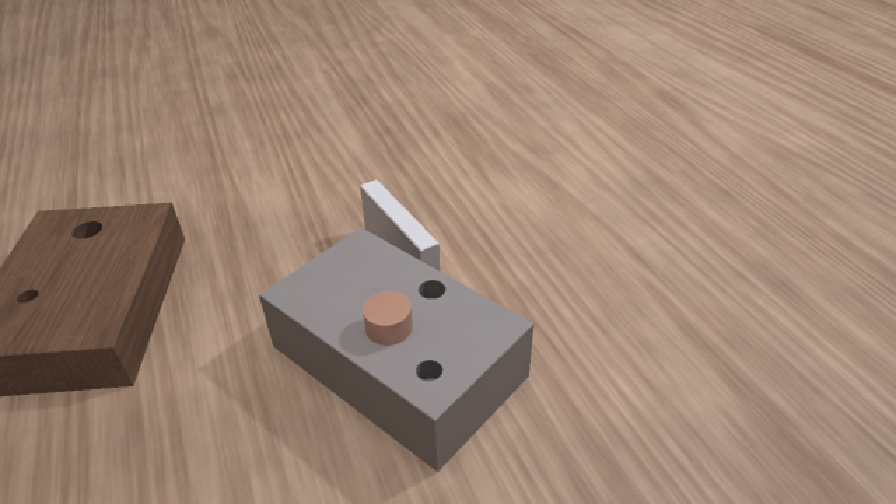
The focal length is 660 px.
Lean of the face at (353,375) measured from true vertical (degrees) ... 0
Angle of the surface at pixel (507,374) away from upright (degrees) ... 0
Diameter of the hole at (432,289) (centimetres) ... 1.6
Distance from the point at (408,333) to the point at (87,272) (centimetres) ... 21.3
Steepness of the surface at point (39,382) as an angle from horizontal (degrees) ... 90
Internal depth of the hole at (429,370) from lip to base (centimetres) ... 1.5
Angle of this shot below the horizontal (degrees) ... 40
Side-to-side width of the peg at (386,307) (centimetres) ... 2.5
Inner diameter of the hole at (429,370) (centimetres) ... 1.4
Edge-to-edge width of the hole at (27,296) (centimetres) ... 1.2
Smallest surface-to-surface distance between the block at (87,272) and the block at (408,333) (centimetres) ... 7.7
